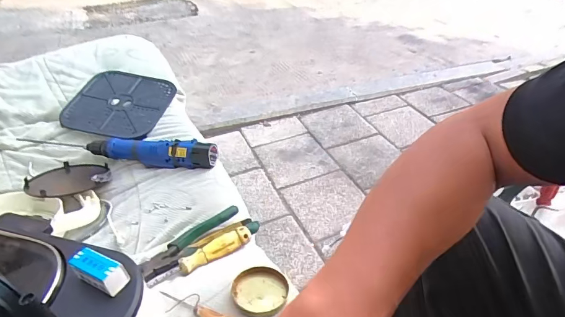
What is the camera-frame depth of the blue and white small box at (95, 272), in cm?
32.1
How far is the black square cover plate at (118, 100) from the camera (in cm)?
89.2
